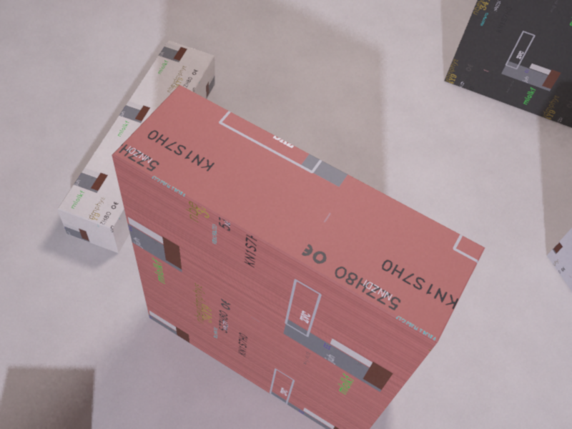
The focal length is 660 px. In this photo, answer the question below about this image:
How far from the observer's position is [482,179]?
619 mm

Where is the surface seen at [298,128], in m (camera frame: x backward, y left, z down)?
(-0.632, -0.012, -0.082)

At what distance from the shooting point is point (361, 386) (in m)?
0.388

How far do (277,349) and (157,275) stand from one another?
9.2 cm

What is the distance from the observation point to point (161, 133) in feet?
1.137

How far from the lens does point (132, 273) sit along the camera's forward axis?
539 millimetres

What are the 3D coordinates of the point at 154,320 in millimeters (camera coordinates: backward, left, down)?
(-518, 103, 83)

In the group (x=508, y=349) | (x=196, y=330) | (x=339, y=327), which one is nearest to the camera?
(x=339, y=327)

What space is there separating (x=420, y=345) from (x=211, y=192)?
0.411ft

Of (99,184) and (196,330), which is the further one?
(99,184)

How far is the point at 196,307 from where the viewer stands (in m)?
0.441

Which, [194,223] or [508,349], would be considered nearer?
[194,223]

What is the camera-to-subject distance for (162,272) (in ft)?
1.400

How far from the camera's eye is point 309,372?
418 millimetres

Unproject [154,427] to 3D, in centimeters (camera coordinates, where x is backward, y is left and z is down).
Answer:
(-47.7, 9.4, 15.4)

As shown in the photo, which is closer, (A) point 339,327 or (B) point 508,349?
(A) point 339,327

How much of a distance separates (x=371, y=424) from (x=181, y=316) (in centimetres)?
15.1

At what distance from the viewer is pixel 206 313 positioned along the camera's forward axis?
439mm

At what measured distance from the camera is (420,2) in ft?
2.431

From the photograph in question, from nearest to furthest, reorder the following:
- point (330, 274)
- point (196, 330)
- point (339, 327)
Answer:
point (330, 274) → point (339, 327) → point (196, 330)

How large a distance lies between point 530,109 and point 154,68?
1.217 feet

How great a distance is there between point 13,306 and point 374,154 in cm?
33.9

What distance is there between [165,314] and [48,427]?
0.113 m
